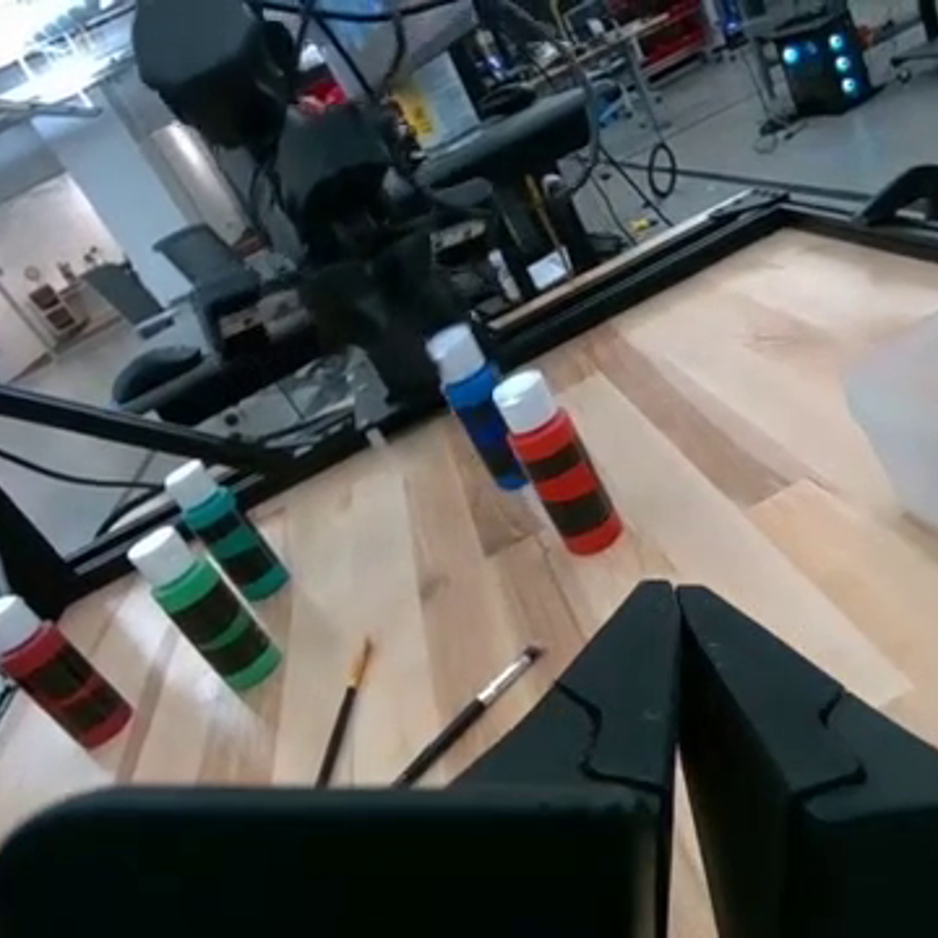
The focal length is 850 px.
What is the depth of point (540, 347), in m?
0.763
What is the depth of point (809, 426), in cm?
47.2
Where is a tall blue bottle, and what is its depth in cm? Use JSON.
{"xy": [454, 350], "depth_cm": 47.7}
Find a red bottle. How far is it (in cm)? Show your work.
Pixel: (548, 444)
Edges: (512, 376), (599, 551)
Span in pixels = √((599 − 512)² + (551 − 376)²) = 195 px
Physical span ≈ 10.3 cm
Distance = focal length × physical span / span in pixels = 850 × 10.3 / 195 = 44.9 cm
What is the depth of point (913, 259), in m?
0.602
